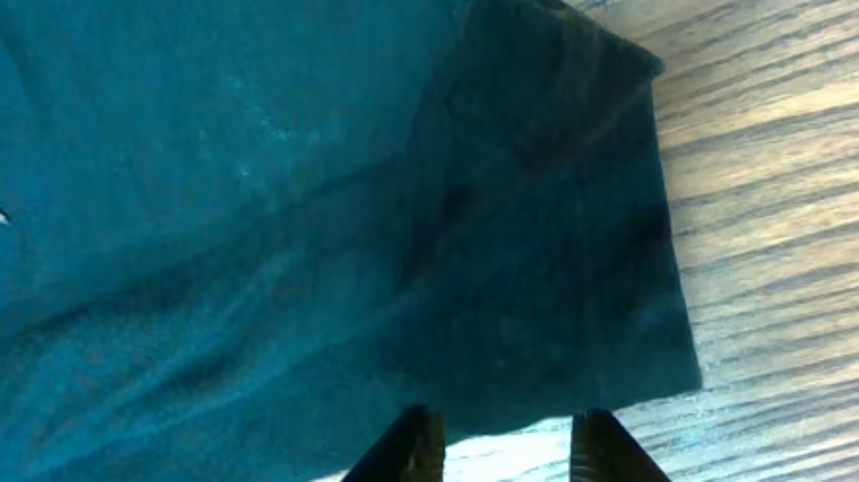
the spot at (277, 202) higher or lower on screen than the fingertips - higher
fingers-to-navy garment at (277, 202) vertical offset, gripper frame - up: 0.013 metres
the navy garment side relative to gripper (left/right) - left
